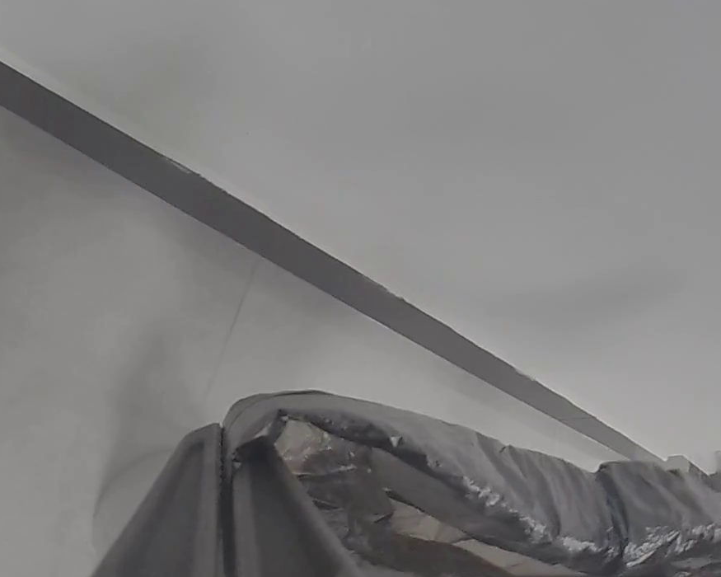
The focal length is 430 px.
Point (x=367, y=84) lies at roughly 11.7in from the camera.
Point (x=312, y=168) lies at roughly 15.6in from the camera.
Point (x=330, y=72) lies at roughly 11.5in from the camera.
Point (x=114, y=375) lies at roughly 16.7in from the camera.
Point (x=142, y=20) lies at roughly 10.2in from the camera.
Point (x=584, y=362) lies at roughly 26.7in from the camera.
